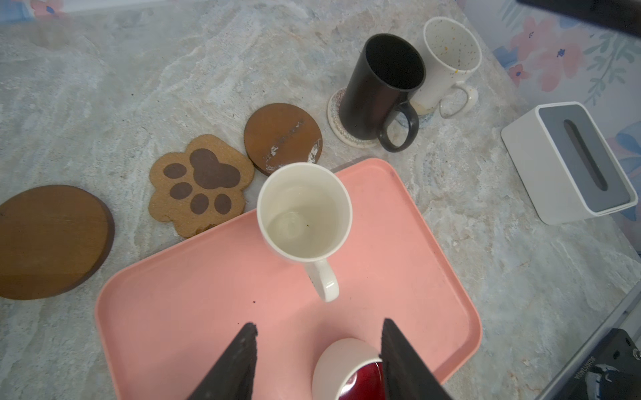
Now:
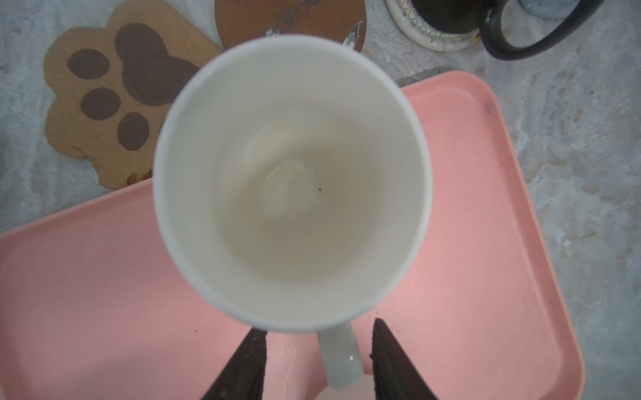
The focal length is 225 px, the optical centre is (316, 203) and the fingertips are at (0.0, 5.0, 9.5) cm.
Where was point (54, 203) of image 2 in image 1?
[147, 250]
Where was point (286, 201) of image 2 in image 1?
[290, 232]
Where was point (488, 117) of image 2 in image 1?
[393, 179]
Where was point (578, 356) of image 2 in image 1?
[475, 311]
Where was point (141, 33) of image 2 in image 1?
[204, 153]
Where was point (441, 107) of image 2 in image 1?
[368, 176]
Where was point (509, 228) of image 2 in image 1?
[419, 238]
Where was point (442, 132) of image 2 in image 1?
[371, 189]
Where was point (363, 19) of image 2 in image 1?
[320, 137]
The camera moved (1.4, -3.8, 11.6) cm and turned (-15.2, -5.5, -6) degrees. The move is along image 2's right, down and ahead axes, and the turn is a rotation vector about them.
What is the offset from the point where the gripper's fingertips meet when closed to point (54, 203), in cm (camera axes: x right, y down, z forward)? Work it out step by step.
Match in image 1: (147, 250)
Lens distortion: small
Without the rotation = (147, 250) rotated by (15.2, 5.5, 6) degrees = (179, 173)
Shift in x = 179 - 54 = 125 px
Pixels from centre = 179 - 316 = -137 px
Depth = (focal length * move right - pixels from centre * move ahead) / shift = (225 * 1.4 - (-137) * 11.6) / 125 = (315 - (-1589.2)) / 125 = 1904.2 / 125 = 15.2 cm
Right of the camera = (x - centre x) * depth / focal length = (54 - 316) * 15.2 / 225 = -17.7 cm
Down from the camera = (y - centre y) * depth / focal length = (203 - 203) * 15.2 / 225 = 0.0 cm
From the fingertips = (right, down, depth) - fingertips = (-17.7, 0.0, 15.2) - (0.0, 5.0, 9.5) = (-17.7, -5.0, 5.7) cm
Between the fingers? no
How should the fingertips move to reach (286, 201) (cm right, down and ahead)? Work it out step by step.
Match in image 1: (290, 232)
Lens distortion: small, but non-square pixels can throw off triangulation
Depth by eye ≈ 15.5 cm
Right of the camera = (x - centre x) * depth / focal length = (286 - 316) * 15.5 / 225 = -2.1 cm
Down from the camera = (y - centre y) * depth / focal length = (201 - 203) * 15.5 / 225 = -0.1 cm
From the fingertips = (right, down, depth) - fingertips = (-2.1, -0.1, 15.5) - (0.0, 5.0, 9.5) = (-2.1, -5.1, 6.0) cm
Between the fingers? no
